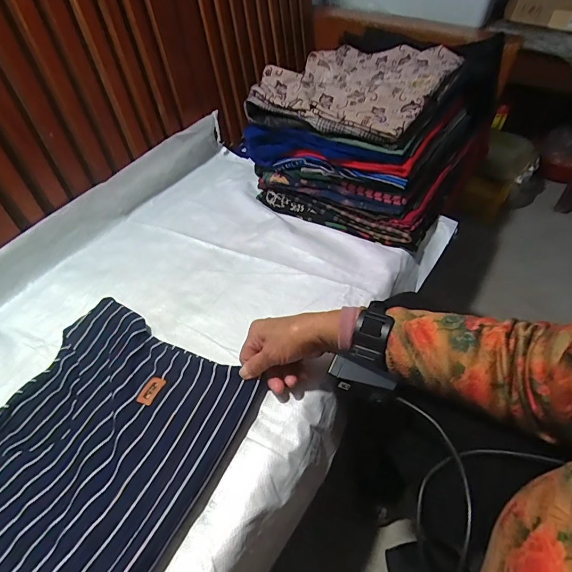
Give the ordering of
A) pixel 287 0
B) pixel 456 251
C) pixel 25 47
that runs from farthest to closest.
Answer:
1. pixel 456 251
2. pixel 287 0
3. pixel 25 47

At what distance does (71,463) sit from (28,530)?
2.50 inches

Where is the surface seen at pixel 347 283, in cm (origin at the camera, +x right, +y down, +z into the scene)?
(9.6, -0.5, 60.5)

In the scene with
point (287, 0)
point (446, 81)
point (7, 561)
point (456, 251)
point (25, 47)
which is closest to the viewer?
point (7, 561)

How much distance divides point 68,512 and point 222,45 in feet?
2.802

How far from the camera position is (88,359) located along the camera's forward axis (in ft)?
1.669

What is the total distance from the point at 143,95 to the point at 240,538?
698 mm

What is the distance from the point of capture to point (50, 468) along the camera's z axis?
1.339ft

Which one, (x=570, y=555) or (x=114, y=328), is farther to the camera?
(x=114, y=328)

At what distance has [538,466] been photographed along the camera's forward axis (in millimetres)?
357

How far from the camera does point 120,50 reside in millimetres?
639

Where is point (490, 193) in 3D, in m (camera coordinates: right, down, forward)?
(0.652, -0.296, 1.237)

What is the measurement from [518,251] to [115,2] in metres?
1.212

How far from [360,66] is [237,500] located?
75.2cm

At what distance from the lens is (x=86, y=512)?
374 mm

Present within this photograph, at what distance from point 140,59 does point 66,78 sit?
14.6 cm

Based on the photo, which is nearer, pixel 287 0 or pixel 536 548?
pixel 536 548

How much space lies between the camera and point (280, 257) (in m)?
0.647

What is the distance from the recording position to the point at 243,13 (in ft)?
2.805

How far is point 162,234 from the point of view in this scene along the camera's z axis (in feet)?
2.267

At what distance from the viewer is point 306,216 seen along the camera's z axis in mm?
725

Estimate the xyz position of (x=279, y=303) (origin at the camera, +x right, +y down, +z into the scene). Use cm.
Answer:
(-1.0, 2.7, 58.0)

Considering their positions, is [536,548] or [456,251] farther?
[456,251]
